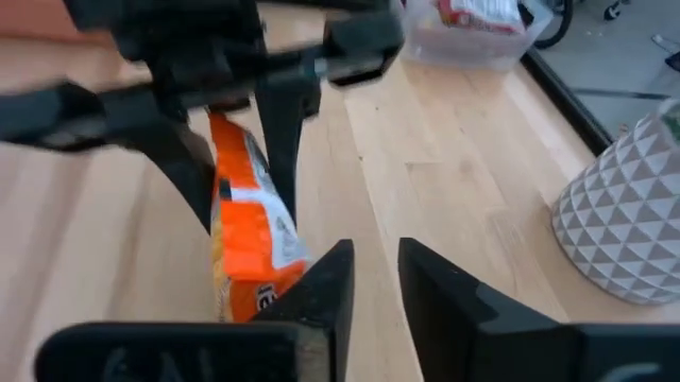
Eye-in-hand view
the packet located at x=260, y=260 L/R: left
